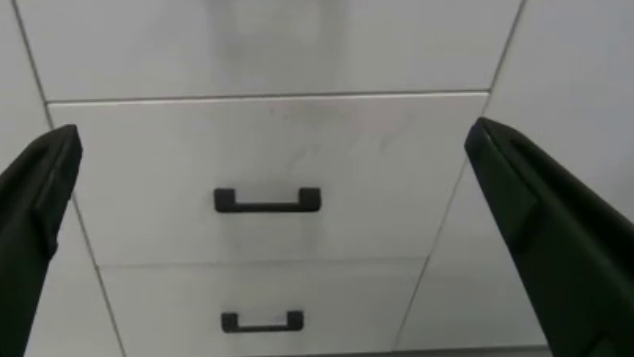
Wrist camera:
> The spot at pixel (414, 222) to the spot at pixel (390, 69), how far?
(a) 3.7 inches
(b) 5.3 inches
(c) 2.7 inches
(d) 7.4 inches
d
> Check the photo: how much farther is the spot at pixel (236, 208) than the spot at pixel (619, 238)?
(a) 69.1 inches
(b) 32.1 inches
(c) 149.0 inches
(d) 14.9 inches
d
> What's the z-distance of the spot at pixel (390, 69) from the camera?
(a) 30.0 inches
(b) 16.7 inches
b
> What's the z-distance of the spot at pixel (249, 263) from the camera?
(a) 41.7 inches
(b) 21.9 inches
b
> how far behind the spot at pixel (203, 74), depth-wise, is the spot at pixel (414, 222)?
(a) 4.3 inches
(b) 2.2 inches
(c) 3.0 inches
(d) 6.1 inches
d
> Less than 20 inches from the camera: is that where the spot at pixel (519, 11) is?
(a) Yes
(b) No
a
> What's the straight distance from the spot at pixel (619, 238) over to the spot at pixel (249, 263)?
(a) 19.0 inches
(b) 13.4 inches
a
